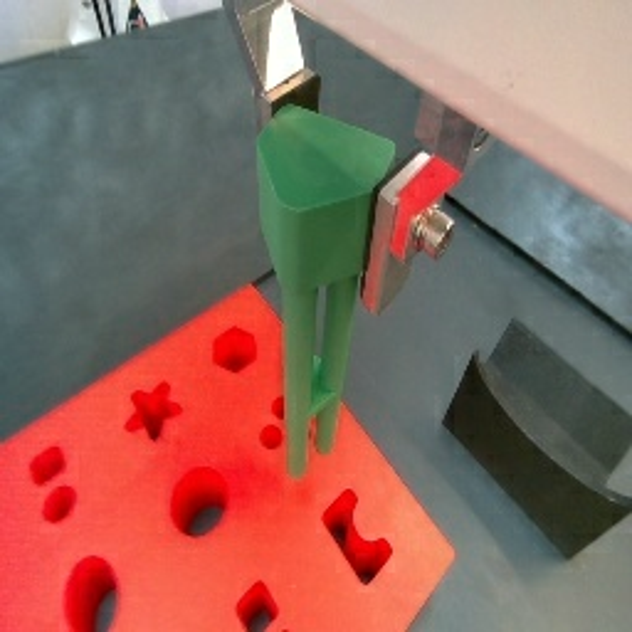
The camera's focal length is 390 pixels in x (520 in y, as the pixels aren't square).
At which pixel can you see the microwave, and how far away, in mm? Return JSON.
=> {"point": null, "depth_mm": null}
